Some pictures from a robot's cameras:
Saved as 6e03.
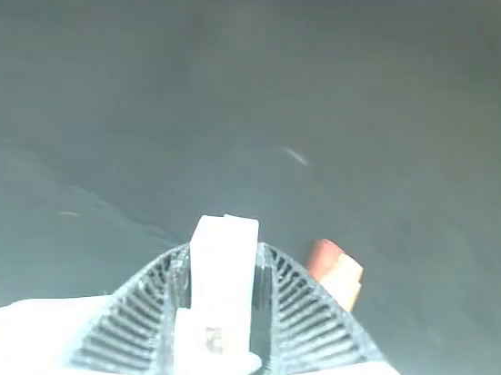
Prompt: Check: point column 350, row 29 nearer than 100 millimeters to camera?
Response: No

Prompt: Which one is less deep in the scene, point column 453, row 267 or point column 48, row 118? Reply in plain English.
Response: Looking at point column 453, row 267 and point column 48, row 118, the camera sits closer to point column 453, row 267.

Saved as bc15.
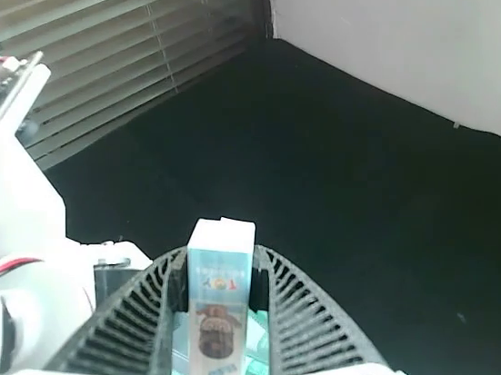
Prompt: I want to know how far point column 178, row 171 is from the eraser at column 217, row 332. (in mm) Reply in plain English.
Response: Between point column 178, row 171 and the eraser at column 217, row 332, the distance is 478 millimeters.

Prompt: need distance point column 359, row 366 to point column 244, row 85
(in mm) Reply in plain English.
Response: Between point column 359, row 366 and point column 244, row 85, the distance is 699 millimeters.

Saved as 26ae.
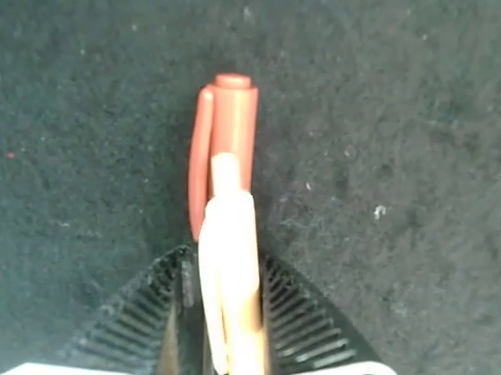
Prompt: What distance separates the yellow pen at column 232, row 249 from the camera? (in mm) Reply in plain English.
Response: Seen from the camera, the yellow pen at column 232, row 249 lies at a depth of 112 millimeters.

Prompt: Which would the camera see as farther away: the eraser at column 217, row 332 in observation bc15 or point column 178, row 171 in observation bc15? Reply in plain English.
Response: Of the two, the eraser at column 217, row 332 in observation bc15 and point column 178, row 171 in observation bc15, the farther is point column 178, row 171 in observation bc15.

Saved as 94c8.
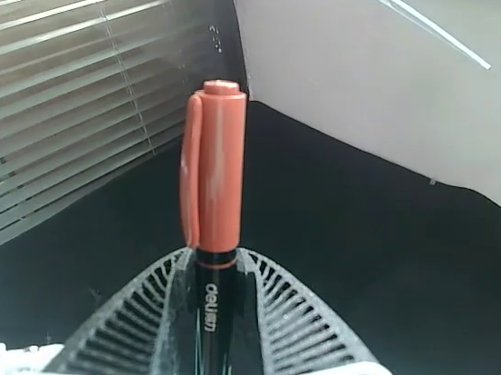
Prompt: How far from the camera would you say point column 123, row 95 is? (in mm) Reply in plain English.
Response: From where the picture was taken, point column 123, row 95 is about 690 millimeters away.

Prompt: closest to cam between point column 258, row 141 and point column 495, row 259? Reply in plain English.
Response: From the camera's viewpoint, the closer of point column 258, row 141 and point column 495, row 259 is point column 495, row 259.

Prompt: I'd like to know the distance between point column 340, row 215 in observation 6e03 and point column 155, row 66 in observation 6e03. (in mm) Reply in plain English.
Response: Going straight from point column 340, row 215 in observation 6e03 to point column 155, row 66 in observation 6e03 covers 193 millimeters.

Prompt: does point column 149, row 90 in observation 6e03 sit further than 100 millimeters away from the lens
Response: Yes

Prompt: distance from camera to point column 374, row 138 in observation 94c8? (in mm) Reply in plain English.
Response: Point column 374, row 138 in observation 94c8 appears at a camera distance of 603 millimeters.

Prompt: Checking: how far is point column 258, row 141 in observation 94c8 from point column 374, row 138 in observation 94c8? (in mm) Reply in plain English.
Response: The distance of point column 258, row 141 in observation 94c8 from point column 374, row 138 in observation 94c8 is about 188 millimeters.

